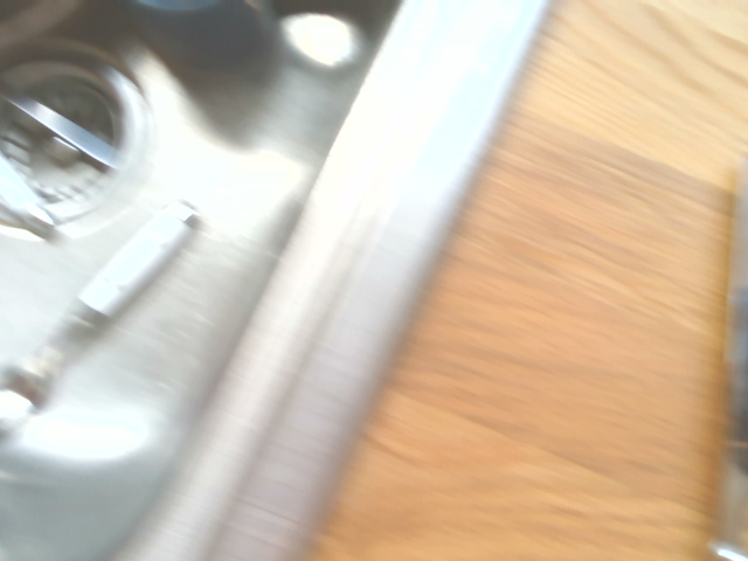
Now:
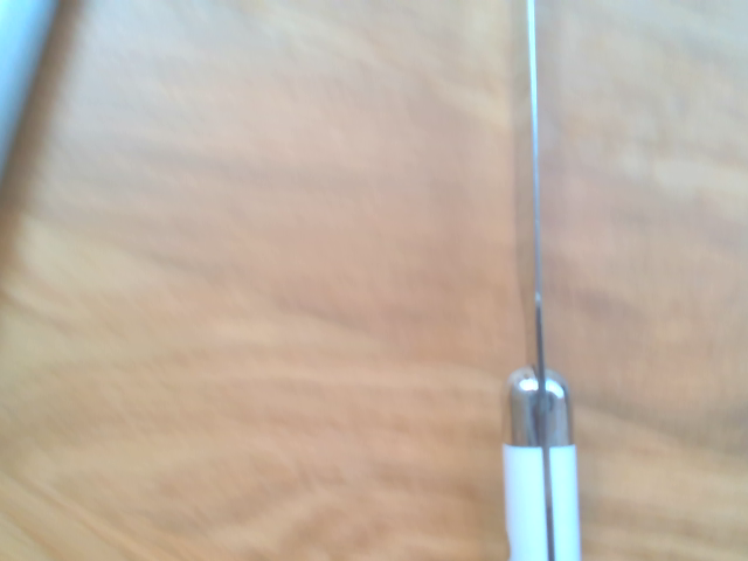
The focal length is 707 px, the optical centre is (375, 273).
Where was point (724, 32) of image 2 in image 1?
out of view
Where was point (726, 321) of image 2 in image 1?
out of view
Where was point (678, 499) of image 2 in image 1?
out of view
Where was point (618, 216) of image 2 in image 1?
out of view
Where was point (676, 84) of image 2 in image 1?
out of view
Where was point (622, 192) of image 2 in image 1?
out of view
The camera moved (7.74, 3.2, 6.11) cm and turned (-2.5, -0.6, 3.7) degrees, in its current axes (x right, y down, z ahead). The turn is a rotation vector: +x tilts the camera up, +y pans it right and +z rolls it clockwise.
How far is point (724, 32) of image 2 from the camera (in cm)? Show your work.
In image 1: out of view, so can't triangulate
Depth by eye: about 20.2 cm
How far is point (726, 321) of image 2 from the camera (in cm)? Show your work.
In image 1: out of view, so can't triangulate
Depth by eye: about 20.0 cm
